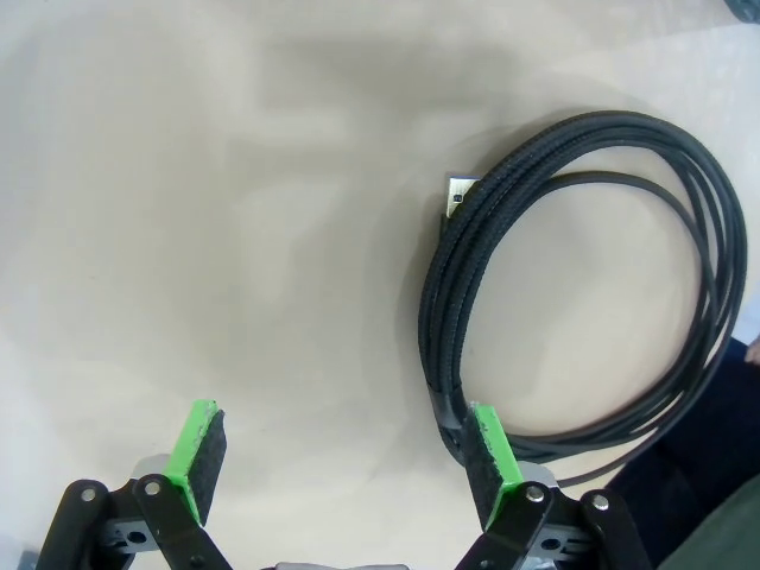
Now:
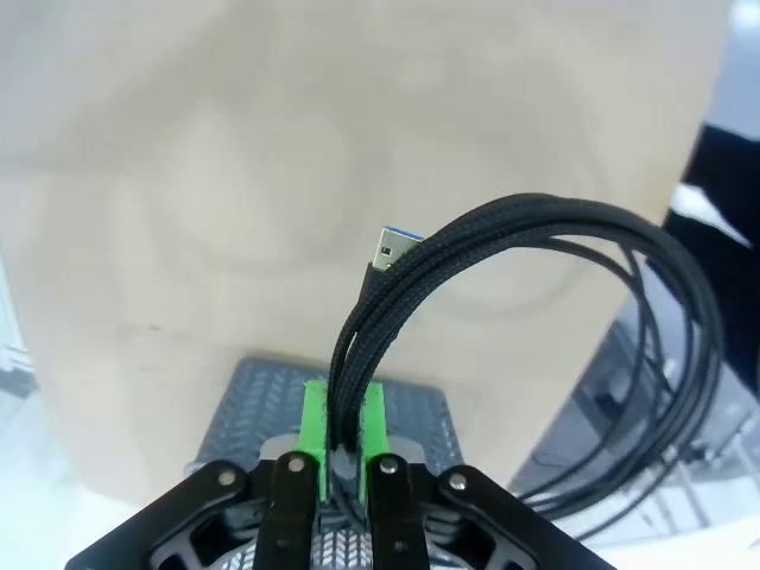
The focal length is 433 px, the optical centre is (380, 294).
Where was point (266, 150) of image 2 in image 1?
[32, 362]
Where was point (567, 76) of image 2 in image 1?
[543, 354]
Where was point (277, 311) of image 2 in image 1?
hidden
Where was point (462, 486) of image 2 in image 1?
on the gripper
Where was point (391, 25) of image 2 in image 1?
[263, 214]
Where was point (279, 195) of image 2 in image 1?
[53, 425]
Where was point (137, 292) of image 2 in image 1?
out of view
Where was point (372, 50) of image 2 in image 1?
[215, 254]
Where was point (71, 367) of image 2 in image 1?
out of view
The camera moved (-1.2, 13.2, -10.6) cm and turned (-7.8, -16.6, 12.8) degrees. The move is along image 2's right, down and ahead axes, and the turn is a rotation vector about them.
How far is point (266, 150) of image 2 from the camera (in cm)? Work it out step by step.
Match in image 1: (32, 362)
Lens distortion: too large to triangulate
Depth by eye ≈ 27.9 cm
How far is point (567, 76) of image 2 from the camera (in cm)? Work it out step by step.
Match in image 1: (543, 354)
Lens distortion: too large to triangulate
Depth by eye ≈ 25.1 cm
